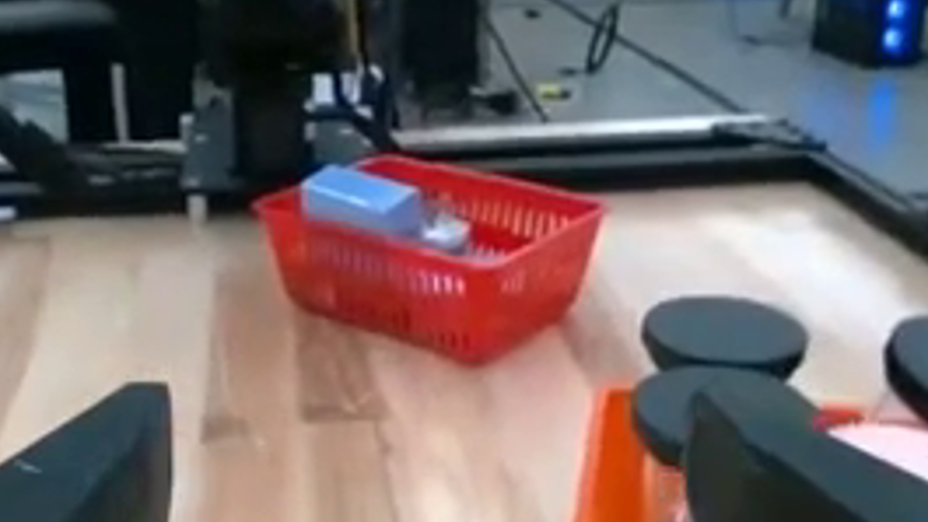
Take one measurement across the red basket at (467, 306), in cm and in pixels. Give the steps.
Physical span ≈ 16.6 cm
Opposite edges: (258, 213), (574, 292)
Span in pixels = √((574 − 258)² + (292 − 213)²) = 326 px
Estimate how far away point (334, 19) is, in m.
0.718
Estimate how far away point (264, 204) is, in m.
0.599
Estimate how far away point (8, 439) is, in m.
0.488
